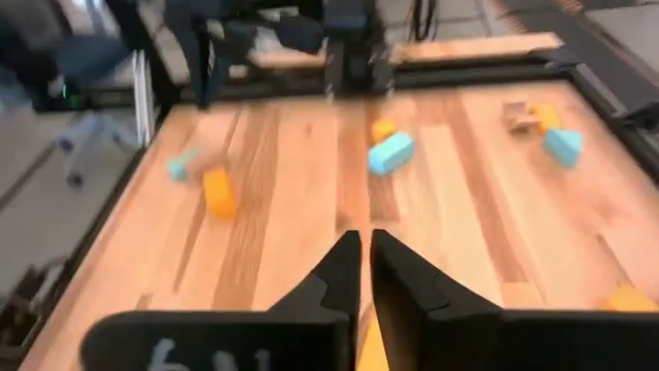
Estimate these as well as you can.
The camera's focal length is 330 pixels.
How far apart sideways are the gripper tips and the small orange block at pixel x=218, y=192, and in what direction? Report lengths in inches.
Left 6.4 inches
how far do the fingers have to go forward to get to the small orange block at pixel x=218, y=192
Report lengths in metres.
Approximately 0.313 metres
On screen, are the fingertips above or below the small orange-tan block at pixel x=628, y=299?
Above
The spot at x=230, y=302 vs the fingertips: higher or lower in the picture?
Lower
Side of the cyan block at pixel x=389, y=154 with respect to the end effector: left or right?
Right
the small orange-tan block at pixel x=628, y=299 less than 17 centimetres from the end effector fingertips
Nope
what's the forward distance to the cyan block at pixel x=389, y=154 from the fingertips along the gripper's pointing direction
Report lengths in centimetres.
Approximately 35.2 centimetres
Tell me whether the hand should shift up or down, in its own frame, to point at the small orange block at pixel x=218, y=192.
Down
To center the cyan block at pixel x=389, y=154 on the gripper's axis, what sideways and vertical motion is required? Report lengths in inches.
Right 2.6 inches and down 2.4 inches
